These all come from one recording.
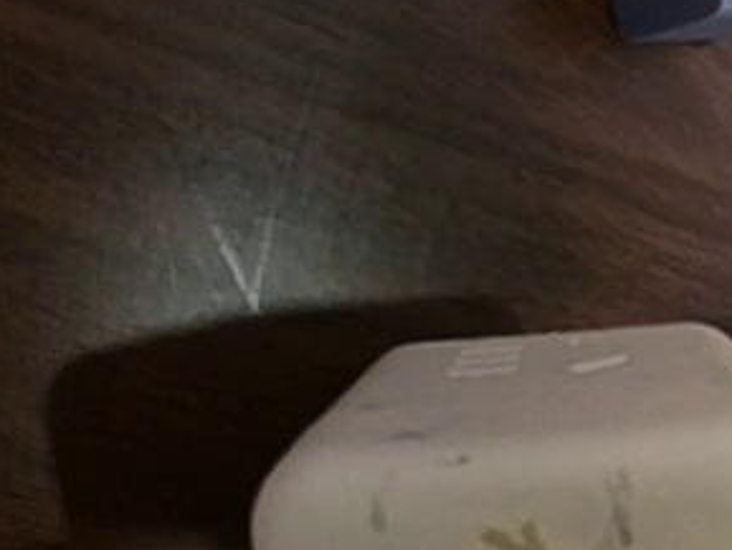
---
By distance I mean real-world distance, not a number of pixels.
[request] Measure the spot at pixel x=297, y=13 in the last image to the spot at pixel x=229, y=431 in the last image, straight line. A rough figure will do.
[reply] Around 6 centimetres.
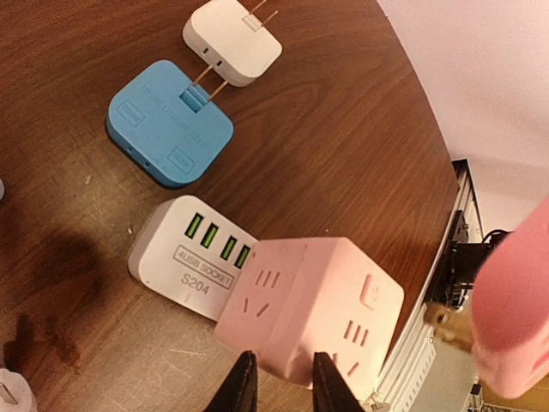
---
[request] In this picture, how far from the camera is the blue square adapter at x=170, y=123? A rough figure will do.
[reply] I'd estimate 14 centimetres.
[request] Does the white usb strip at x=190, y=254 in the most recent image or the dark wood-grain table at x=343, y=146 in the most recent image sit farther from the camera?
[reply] The dark wood-grain table.
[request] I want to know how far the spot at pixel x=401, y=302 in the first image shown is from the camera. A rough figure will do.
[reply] Roughly 14 centimetres.
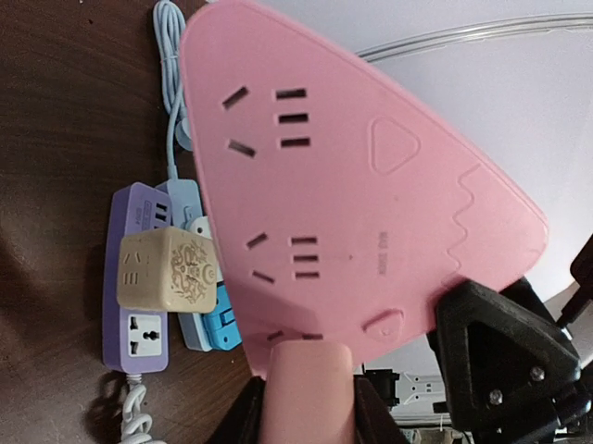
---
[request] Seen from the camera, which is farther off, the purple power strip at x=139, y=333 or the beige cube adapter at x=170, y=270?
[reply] Farther: the purple power strip
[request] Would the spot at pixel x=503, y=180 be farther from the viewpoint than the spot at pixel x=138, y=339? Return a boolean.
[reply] false
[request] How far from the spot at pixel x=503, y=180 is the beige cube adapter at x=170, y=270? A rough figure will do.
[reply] approx 18 centimetres
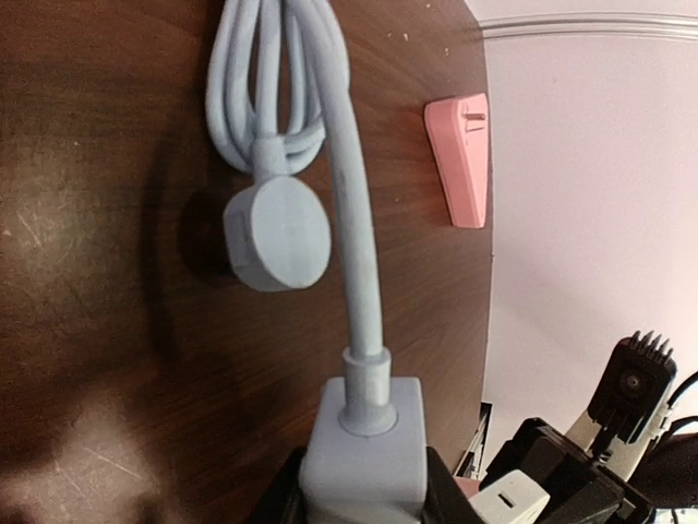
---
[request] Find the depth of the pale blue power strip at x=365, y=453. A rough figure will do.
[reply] About 7 centimetres from the camera.
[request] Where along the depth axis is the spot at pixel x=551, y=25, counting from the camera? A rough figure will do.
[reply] Depth: 47 centimetres.
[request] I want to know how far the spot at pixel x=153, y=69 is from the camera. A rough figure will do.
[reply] Close to 9 centimetres.
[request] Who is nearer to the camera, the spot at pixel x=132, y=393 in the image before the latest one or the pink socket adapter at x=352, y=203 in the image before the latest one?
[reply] The pink socket adapter at x=352, y=203 in the image before the latest one is closer.
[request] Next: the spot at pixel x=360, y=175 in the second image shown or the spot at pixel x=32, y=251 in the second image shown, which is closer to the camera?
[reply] The closer one is the spot at pixel x=32, y=251 in the second image shown.
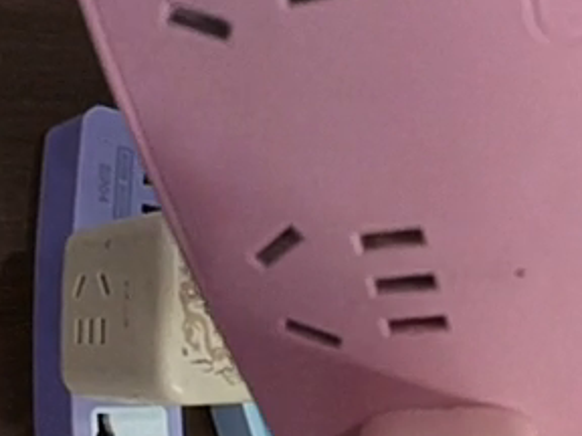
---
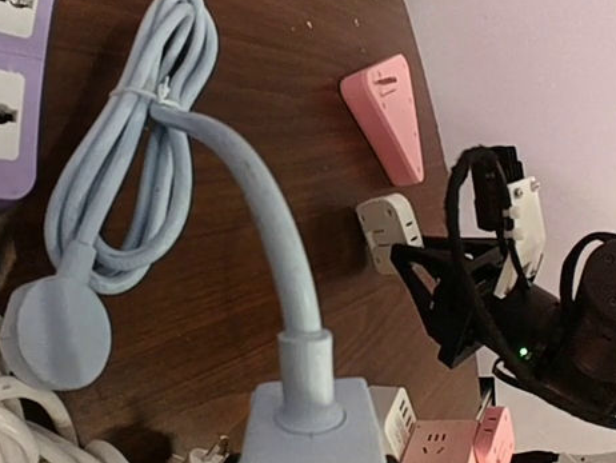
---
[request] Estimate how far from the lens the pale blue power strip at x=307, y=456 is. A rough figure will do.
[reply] I'd say 7 centimetres.
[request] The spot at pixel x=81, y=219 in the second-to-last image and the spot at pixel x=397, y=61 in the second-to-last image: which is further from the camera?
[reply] The spot at pixel x=81, y=219 in the second-to-last image is further away.
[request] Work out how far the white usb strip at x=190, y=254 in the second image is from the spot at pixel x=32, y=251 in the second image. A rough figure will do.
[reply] Roughly 9 centimetres in a straight line.
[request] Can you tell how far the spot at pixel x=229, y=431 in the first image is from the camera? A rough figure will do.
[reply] Depth: 12 centimetres.
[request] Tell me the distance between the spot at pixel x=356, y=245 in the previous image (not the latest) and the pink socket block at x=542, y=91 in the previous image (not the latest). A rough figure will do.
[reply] Straight line: 3 centimetres.
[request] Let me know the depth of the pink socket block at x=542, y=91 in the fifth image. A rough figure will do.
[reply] That's 6 centimetres.
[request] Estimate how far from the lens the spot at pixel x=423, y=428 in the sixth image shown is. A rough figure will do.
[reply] The camera is 36 centimetres from the spot at pixel x=423, y=428 in the sixth image shown.
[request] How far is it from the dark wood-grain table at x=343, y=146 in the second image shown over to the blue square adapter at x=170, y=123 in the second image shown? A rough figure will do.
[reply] Approximately 16 centimetres.
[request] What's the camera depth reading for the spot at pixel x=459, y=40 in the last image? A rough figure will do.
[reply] It's 66 centimetres away.
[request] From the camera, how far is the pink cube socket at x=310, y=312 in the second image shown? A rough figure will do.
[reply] Roughly 10 centimetres from the viewpoint.
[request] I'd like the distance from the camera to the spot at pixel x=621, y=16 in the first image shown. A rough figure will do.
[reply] It's roughly 15 centimetres from the lens.
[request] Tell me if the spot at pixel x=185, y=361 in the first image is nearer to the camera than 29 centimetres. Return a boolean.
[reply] true
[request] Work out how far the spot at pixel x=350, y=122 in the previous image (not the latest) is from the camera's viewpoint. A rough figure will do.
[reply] Around 7 centimetres.
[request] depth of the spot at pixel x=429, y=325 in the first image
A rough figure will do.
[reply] Depth: 14 centimetres.
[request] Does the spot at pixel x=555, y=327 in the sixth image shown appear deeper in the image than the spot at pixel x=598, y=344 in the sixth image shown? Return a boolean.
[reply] true
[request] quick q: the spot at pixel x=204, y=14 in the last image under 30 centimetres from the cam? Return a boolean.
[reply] true
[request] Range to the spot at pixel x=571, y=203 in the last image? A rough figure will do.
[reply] Maybe 61 centimetres.
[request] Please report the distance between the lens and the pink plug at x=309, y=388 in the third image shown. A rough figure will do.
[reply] The pink plug at x=309, y=388 in the third image shown sits about 8 centimetres away.
